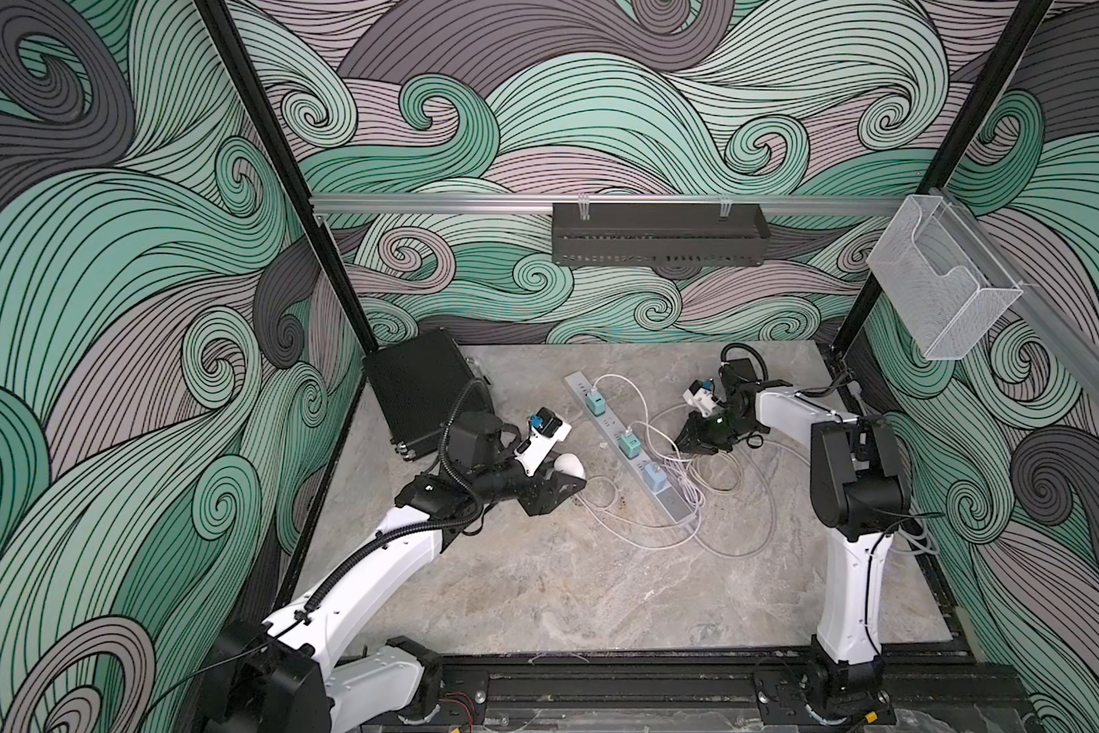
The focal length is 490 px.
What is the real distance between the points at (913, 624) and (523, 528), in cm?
68.3
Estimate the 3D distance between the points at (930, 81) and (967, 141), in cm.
13.0
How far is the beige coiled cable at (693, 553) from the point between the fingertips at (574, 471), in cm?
29.6
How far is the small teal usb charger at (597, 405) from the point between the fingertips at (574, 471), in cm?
27.1
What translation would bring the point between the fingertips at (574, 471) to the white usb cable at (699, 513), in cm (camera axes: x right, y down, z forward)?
23.0, 10.1, 13.4
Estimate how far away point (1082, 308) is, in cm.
67.6
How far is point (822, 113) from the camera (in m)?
0.859
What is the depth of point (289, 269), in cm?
94.4
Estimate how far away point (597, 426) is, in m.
1.062
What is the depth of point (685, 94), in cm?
83.5
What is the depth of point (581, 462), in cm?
102.3
